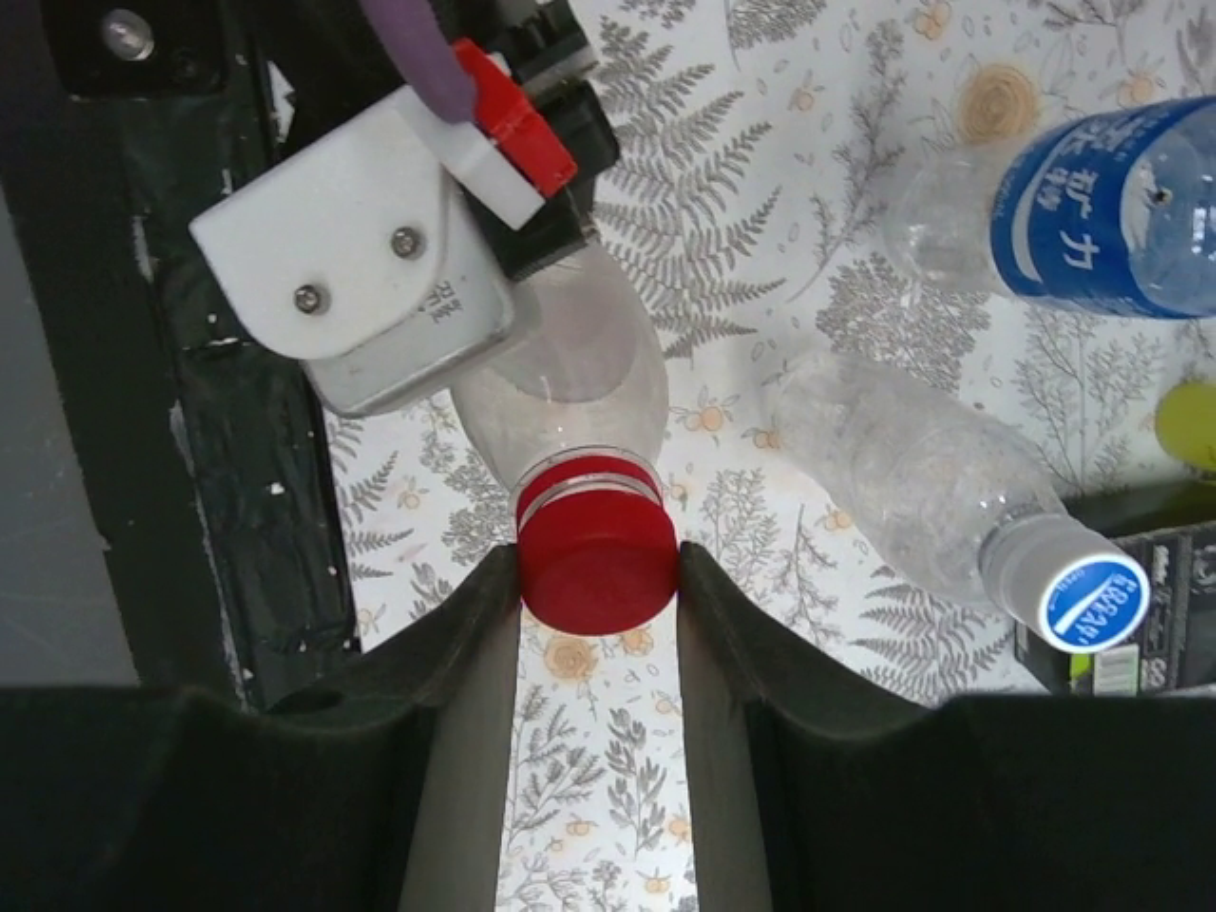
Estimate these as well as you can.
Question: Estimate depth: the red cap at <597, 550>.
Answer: 14.0 centimetres

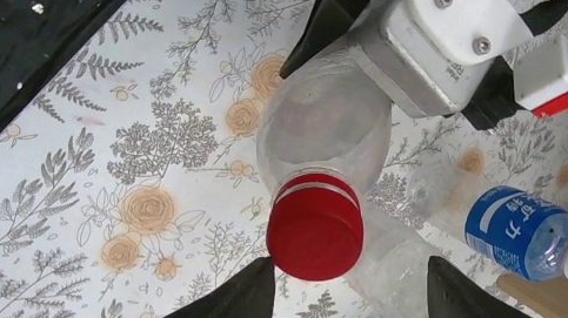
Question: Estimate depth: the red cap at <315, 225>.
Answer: 14.7 centimetres

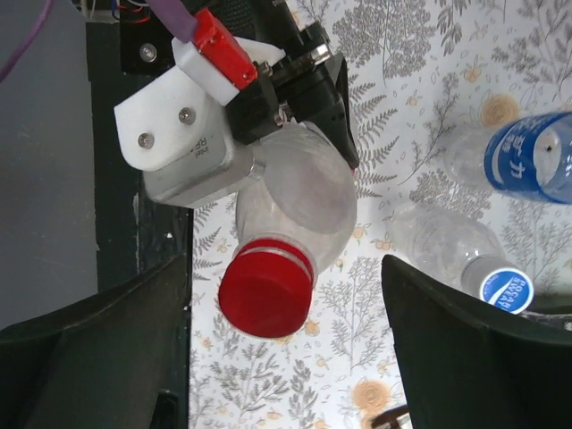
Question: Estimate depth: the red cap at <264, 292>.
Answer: 11.5 centimetres

